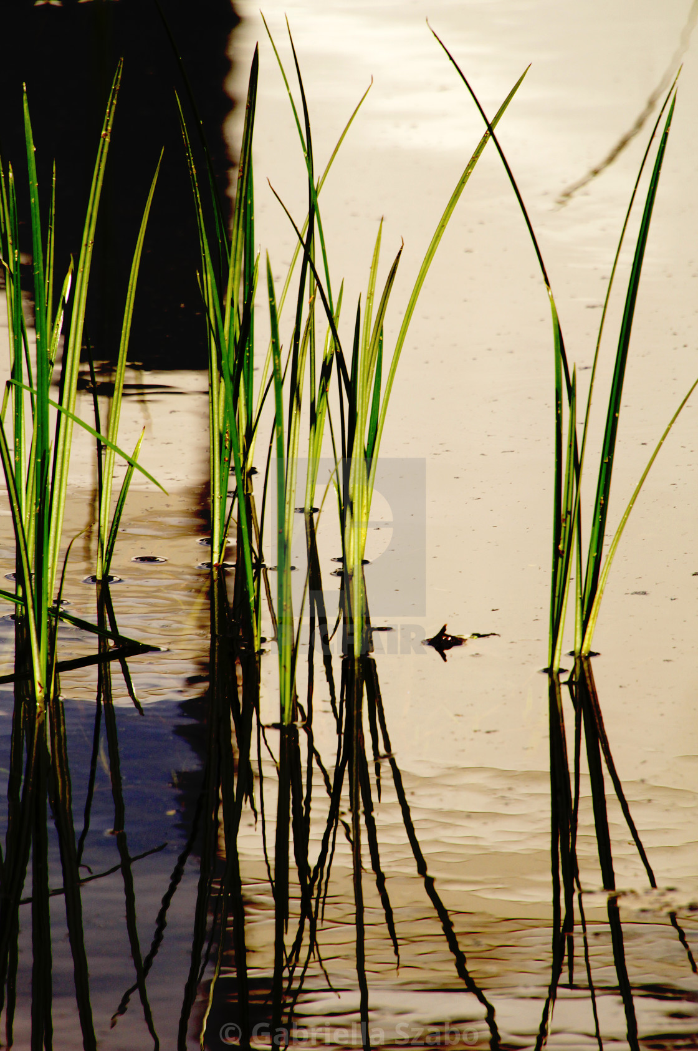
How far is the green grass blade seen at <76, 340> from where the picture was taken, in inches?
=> Approx. 54.7 inches
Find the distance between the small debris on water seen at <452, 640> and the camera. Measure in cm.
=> Approx. 152.4 centimeters
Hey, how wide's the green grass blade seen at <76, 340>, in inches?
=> Approx. 0.5 inches
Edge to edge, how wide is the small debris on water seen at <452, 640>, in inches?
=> Approx. 1.4 inches
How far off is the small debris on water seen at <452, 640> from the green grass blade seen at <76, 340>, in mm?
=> Approx. 458 millimeters
